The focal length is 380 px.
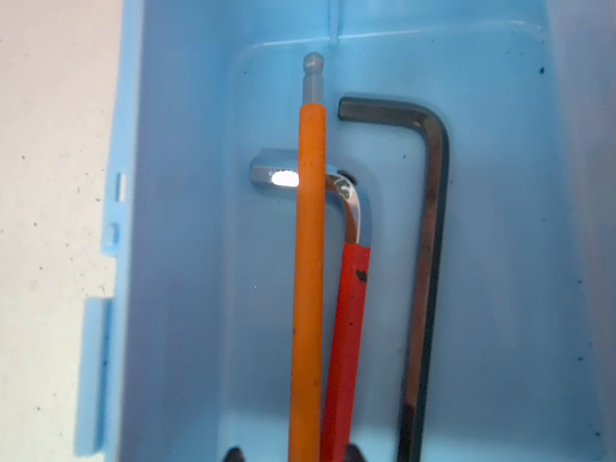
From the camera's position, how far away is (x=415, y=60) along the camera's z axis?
0.167 meters

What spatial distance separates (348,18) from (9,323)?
0.191 meters

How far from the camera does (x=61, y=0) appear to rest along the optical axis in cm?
18.9

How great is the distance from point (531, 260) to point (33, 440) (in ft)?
0.695

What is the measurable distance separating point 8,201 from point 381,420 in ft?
0.614

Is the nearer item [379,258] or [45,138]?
[379,258]

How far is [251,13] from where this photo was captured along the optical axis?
154 mm

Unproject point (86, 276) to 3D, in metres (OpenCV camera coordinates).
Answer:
(-0.097, 0.019, 0.159)

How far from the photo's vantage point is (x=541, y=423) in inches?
5.38

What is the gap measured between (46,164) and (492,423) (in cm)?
21.5

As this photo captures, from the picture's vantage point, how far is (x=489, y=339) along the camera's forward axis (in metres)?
0.144

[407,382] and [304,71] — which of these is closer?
[407,382]

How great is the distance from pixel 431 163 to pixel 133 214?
0.114m

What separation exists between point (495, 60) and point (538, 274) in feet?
0.276

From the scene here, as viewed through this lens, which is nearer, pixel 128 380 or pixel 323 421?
pixel 128 380

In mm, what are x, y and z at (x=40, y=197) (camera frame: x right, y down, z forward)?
(-124, -14, 168)

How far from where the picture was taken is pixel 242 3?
0.486 ft

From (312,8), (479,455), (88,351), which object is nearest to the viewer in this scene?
(88,351)

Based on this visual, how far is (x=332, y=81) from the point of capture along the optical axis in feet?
0.547

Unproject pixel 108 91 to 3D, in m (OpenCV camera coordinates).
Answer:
(-0.095, -0.062, 0.177)

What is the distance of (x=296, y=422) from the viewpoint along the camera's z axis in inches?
4.47

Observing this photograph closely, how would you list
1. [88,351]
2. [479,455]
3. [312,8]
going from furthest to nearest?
[312,8] > [479,455] > [88,351]

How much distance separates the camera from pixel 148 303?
0.294 feet
